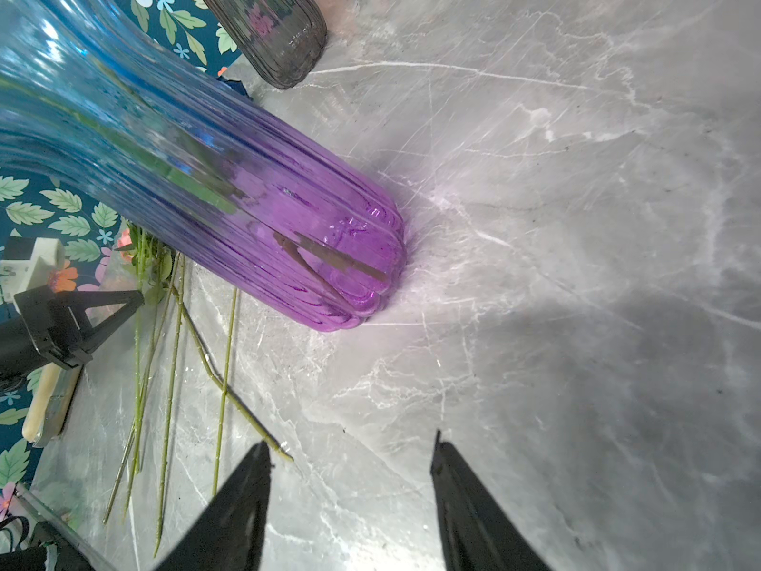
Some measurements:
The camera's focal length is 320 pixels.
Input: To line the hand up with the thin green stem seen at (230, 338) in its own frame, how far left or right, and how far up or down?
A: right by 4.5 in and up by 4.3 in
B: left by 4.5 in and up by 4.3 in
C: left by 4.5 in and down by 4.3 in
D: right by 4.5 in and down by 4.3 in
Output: C: left by 4.5 in and down by 4.3 in
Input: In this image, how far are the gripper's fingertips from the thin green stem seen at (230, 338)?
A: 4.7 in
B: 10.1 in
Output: B: 10.1 in
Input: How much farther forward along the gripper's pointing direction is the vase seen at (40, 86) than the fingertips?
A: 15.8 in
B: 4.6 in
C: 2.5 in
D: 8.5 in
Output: C: 2.5 in
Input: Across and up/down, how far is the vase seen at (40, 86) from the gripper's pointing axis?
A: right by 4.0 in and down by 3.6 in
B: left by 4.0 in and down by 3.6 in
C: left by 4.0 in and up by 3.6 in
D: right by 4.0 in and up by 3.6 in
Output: C: left by 4.0 in and up by 3.6 in
